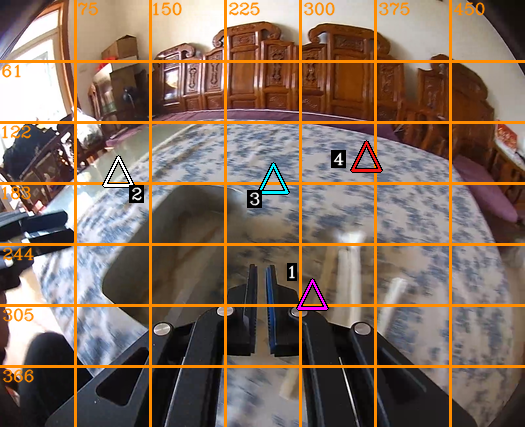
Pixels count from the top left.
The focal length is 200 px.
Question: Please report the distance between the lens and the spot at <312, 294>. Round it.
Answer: It's roughly 22 cm from the lens.

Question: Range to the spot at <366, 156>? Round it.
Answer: It's roughly 44 cm from the lens.

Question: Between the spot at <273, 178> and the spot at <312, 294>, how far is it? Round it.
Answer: roughly 24 cm

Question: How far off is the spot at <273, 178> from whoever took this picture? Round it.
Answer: 38 cm.

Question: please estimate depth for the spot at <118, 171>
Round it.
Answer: Around 49 cm.

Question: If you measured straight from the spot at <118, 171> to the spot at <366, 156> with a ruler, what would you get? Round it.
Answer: It comes to 70 cm.

